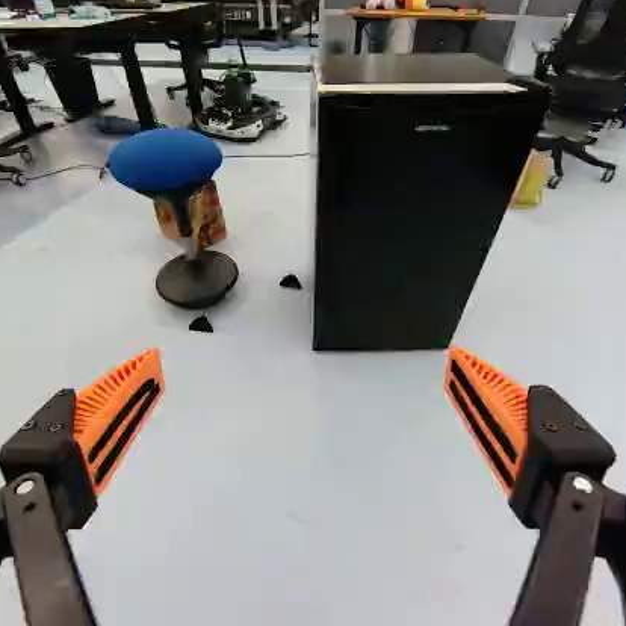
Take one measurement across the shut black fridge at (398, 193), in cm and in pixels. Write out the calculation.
Real size ≈ 45.4 cm
Endpoints: (314, 193), (511, 194)
Apparent size = √((511 − 314)² + (194 − 193)²) = 197 px
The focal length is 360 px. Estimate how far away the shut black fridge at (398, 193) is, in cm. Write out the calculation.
Depth = focal length × real size ÷ apparent size = 360 × 45.4 ÷ 197 = 83.0 cm
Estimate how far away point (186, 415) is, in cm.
103.0
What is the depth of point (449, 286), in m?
1.016
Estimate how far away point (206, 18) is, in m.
2.373
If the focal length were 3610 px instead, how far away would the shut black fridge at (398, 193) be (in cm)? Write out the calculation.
Depth = focal length × real size ÷ apparent size = 3610 × 45.4 ÷ 197 = 831.9 cm
